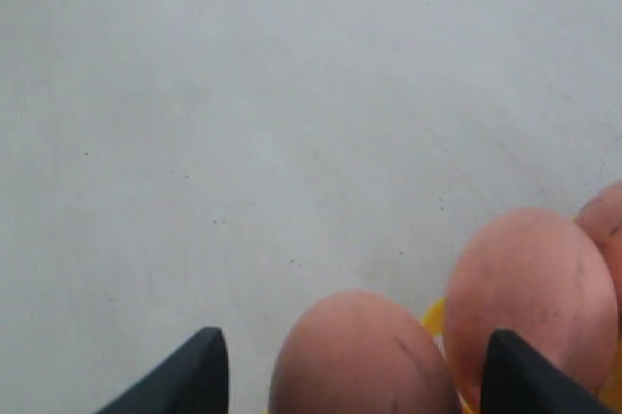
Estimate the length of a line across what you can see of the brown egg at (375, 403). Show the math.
Physical size ≈ 3.9 cm
Edges: (269, 403), (459, 403)
Size in pixels = 459 − 269 = 190 px
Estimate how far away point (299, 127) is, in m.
0.276
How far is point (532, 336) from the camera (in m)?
0.127
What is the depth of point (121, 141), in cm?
27.1
